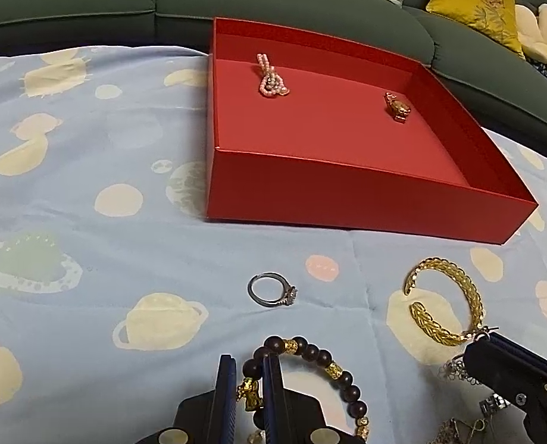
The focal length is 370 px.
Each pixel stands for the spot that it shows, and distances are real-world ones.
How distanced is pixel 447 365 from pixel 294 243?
11.3 cm

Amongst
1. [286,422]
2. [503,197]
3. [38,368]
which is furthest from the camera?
[503,197]

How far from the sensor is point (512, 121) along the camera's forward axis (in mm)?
927

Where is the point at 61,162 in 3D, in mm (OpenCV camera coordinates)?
(-138, -44, 214)

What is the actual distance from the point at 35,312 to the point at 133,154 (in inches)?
5.04

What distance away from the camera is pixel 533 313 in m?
0.221

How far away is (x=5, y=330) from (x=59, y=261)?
47mm

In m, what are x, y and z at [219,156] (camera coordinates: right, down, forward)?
(-0.025, -0.032, 0.174)

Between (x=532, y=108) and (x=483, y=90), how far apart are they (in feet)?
0.699

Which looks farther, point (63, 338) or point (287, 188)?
point (287, 188)

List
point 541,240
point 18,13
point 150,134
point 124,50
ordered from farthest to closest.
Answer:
point 18,13
point 124,50
point 541,240
point 150,134

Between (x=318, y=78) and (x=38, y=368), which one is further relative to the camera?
(x=318, y=78)

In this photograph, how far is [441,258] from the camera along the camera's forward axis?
233mm

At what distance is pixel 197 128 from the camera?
26.9cm

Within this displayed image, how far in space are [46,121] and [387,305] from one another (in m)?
0.281

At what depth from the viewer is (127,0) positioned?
714 millimetres

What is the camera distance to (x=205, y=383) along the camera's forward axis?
146 mm

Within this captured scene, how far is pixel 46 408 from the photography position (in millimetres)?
118

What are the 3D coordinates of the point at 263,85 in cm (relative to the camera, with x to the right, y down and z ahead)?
(-0.8, -12.8, 32.9)

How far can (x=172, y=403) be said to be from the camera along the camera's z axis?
136 millimetres

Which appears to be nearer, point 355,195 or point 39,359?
point 39,359

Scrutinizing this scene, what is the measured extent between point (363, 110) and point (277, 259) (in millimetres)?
221

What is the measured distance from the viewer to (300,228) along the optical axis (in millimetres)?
221
